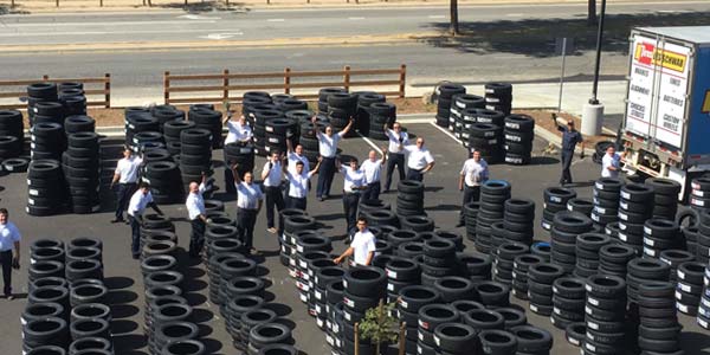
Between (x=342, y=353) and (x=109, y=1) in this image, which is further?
(x=109, y=1)

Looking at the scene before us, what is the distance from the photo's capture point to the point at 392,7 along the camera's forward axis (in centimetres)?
6397

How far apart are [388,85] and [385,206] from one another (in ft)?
58.1

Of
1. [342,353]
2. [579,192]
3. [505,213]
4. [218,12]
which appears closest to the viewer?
[342,353]

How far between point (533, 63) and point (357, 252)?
28427 mm

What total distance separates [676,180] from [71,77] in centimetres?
2382

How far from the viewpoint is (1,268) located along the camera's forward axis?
24.0 m

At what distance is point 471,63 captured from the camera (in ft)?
161

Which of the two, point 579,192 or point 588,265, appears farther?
point 579,192

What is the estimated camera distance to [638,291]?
21781mm

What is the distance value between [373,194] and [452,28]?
2780 centimetres

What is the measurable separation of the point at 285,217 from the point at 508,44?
98.0ft

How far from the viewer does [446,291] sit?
21359 mm

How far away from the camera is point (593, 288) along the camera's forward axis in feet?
70.2

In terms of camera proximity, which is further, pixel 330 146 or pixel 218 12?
pixel 218 12

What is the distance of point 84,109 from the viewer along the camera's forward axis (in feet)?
113

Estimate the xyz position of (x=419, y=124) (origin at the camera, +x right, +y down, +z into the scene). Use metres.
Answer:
(2.09, -1.70, 38.19)

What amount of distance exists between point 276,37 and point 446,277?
33.1 m

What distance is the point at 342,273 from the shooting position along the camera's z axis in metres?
22.5

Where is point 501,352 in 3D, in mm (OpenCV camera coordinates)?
(2350, 2806, 18969)

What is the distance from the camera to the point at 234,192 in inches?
1200

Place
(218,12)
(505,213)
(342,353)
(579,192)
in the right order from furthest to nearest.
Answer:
(218,12), (579,192), (505,213), (342,353)

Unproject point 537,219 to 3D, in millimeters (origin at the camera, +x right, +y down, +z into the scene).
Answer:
(4453, 1023, 28734)
